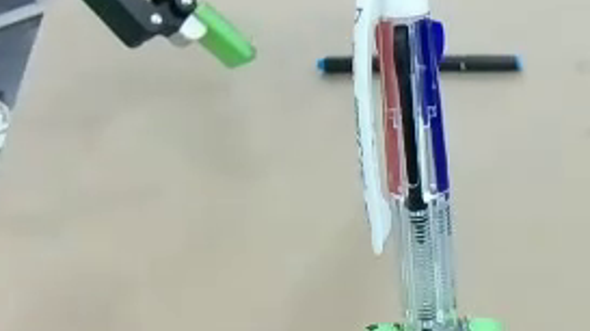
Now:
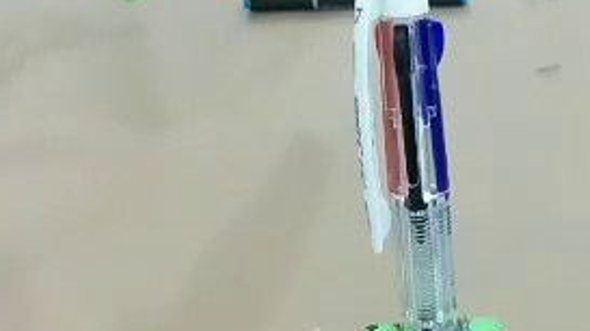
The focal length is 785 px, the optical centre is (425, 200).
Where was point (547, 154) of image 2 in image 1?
out of view
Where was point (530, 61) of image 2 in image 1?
[578, 122]
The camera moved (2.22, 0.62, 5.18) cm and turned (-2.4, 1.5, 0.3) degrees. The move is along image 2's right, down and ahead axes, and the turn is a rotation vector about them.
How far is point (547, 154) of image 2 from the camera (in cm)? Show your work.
Match in image 1: out of view, so can't triangulate
Estimated depth: about 34.8 cm
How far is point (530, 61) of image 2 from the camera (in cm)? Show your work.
Match in image 1: (578, 122)
Lens distortion: small
Without the rotation = (578, 122) rotated by (2.4, -1.5, -0.3) degrees = (557, 88)
Shift in x = 557 - 530 = 27 px
Pixels from centre = 557 - 425 = 132 px
Depth = (focal length * move right - pixels from centre * move ahead) / shift = (785 * 2.22 - 132 * 5.18) / 27 = (1742.7 - 683.76) / 27 = 1058.94 / 27 = 39.2 cm
